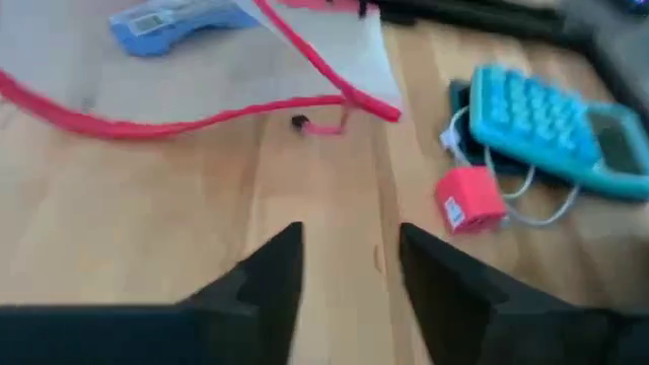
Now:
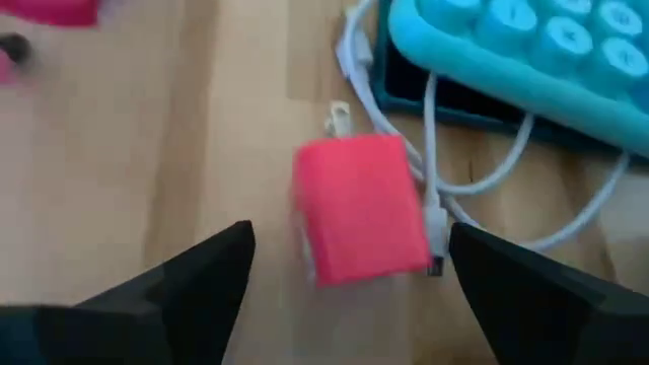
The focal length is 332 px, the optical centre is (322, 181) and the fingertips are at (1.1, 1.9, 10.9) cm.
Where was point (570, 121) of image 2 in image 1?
[549, 168]
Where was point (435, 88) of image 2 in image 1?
[489, 153]
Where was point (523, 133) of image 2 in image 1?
[531, 173]
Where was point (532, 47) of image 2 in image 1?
[532, 137]
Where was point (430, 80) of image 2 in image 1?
[486, 150]
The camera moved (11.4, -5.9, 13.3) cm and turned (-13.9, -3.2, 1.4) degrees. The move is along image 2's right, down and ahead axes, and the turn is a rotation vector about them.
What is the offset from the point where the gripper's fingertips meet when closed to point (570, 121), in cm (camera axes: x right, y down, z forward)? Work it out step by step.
Same point in image 1: (549, 168)
Lens distortion: small
Corrected for the turn = (549, 168) rotated by (13.9, 3.2, -1.4) degrees = (587, 76)
Disparity in y = 76 − 121 = -45 px
Pixels from centre = 76 − 181 = -105 px
Depth = (focal length × move down − pixels from centre × move ahead) / disparity = (332 × (-5.9) − (-105) × 13.3) / (-45) = (-1958.8 − (-1396.5)) / (-45) = -562.3 / (-45) = 12.5 cm
Right of the camera ≈ 9.5 cm
Down from the camera ≈ -2.3 cm
From the fingertips = (right, down, depth) − fingertips = (9.5, -2.3, 12.5) − (1.1, 1.9, 10.9) = (8.4, -4.2, 1.6) cm
Would the fingertips close on that exact spot? no
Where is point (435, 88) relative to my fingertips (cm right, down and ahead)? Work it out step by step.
Same point in image 1: (489, 153)
Lens distortion: small
Corrected for the turn = (489, 153) rotated by (13.9, 3.2, -1.4) degrees = (521, 61)
Disparity in x = 521 − 435 = 86 px
Pixels from centre = 521 − 322 = 199 px
Depth = (focal length × move right − pixels from centre × move ahead) / disparity = (332 × 11.4 − 199 × 13.3) / 86 = (3784.8 − 2646.7) / 86 = 1138.1 / 86 = 13.2 cm
Right of the camera = (x − centre x) × depth / focal length = (435 − 322) × 13.2 / 332 = 4.5 cm
Down from the camera = (y − centre y) × depth / focal length = (88 − 181) × 13.2 / 332 = -3.7 cm
From the fingertips = (right, down, depth) − fingertips = (4.5, -3.7, 13.2) − (1.1, 1.9, 10.9) = (3.4, -5.6, 2.3) cm
Would the fingertips close on that exact spot? no
